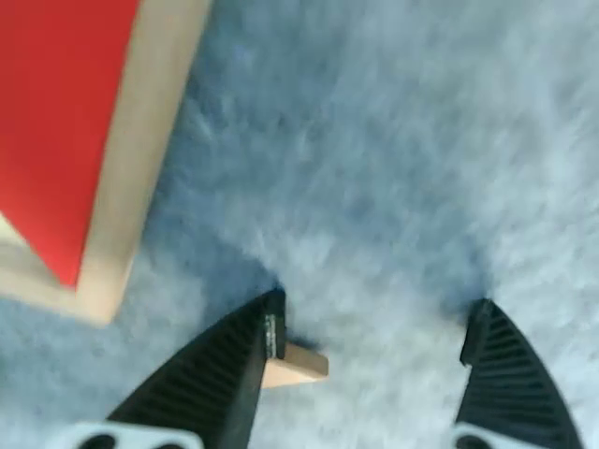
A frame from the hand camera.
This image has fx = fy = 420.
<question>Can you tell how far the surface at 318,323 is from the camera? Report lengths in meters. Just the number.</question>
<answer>0.120</answer>
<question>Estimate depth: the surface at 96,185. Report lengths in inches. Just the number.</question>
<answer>3.6</answer>
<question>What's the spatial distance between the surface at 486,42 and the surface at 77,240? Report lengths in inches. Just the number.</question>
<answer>3.8</answer>
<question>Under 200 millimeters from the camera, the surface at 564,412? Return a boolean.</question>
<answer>true</answer>
